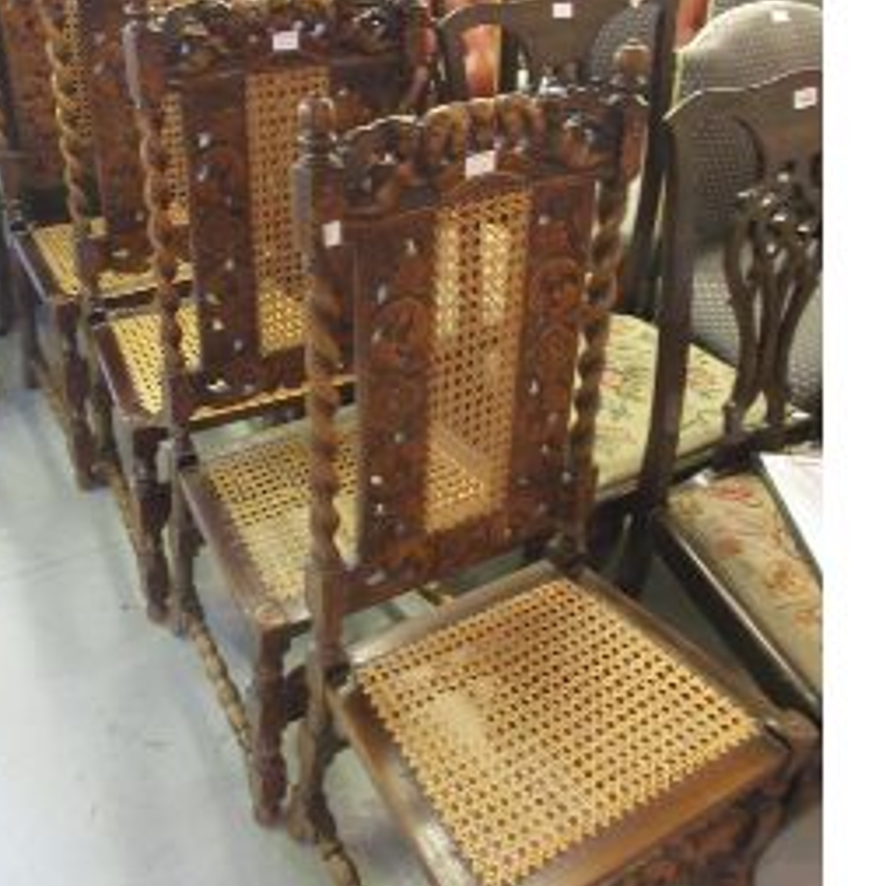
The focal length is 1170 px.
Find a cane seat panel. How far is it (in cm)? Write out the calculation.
Pixel: (548, 723)
Endpoints: (386, 730), (747, 712)
Apparent span = √((747 − 386)² + (730 − 712)²) = 361 px
Physical span ≈ 38.0 cm
Depth = focal length × physical span / apparent span = 1170 × 38.0 / 361 = 123.2 cm
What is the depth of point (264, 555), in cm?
148.6
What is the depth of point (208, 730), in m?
1.743
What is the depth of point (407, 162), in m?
1.061
